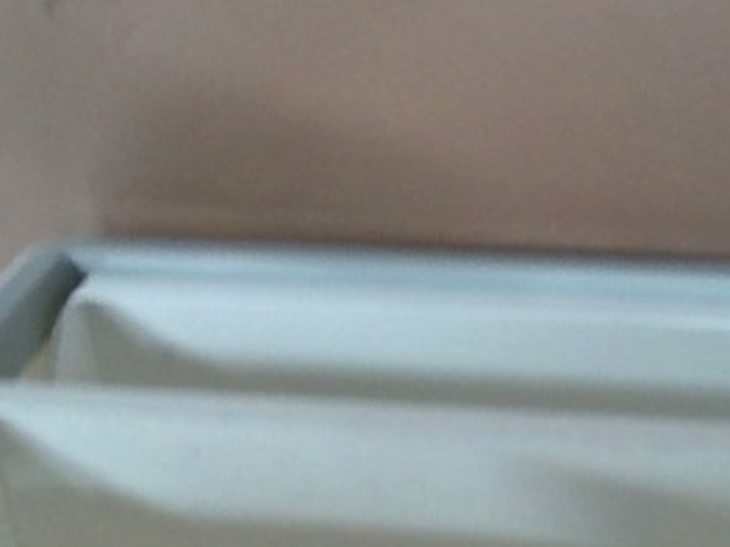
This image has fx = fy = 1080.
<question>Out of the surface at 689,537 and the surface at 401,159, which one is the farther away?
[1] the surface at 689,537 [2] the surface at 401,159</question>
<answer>[2] the surface at 401,159</answer>
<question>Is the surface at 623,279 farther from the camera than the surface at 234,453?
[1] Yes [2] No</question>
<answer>[1] Yes</answer>
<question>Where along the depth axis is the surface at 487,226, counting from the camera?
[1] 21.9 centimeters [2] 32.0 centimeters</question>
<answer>[2] 32.0 centimeters</answer>
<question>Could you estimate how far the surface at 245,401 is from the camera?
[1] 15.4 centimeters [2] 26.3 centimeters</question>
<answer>[2] 26.3 centimeters</answer>
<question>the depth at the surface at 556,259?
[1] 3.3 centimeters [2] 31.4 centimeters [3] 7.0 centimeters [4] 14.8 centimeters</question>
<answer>[2] 31.4 centimeters</answer>
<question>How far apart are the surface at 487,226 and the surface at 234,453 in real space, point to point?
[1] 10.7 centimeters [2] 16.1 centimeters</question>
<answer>[1] 10.7 centimeters</answer>
